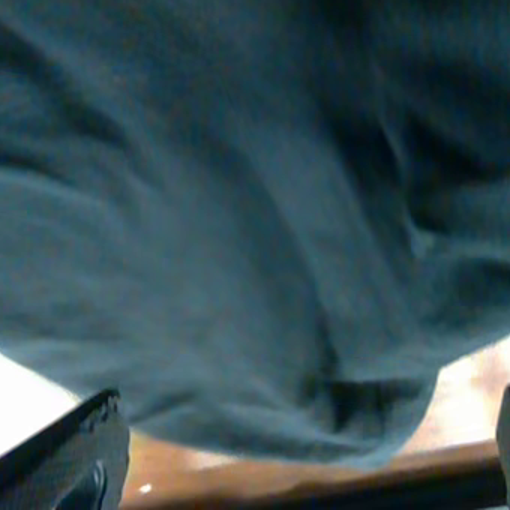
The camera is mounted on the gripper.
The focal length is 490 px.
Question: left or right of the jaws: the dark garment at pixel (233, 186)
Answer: Should be left.

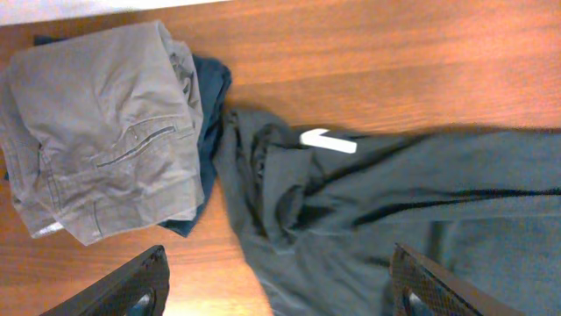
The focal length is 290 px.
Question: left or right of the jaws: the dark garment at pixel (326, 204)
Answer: Should be right.

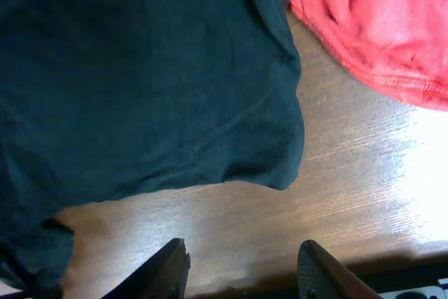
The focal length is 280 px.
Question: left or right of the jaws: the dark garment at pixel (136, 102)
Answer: Should be left.

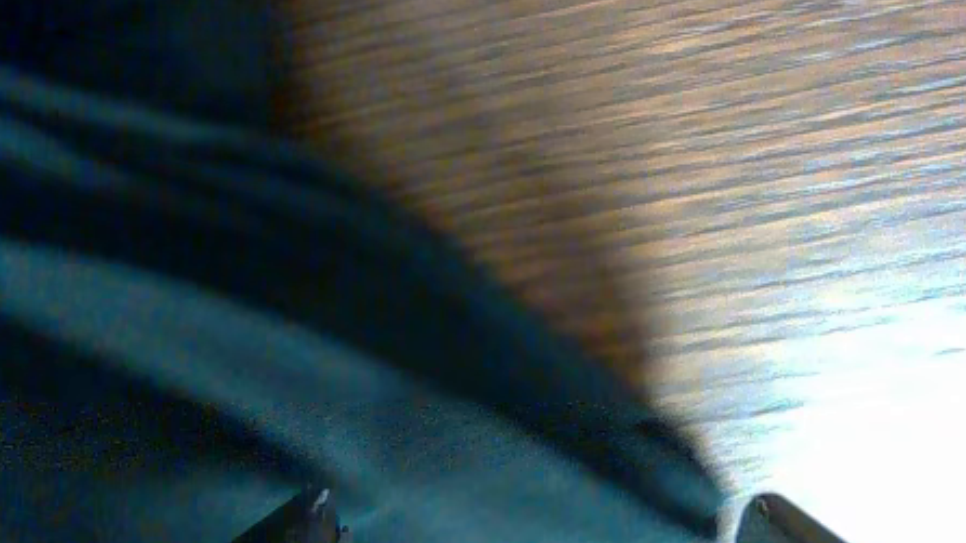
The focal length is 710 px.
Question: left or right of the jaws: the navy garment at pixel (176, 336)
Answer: Should be left.

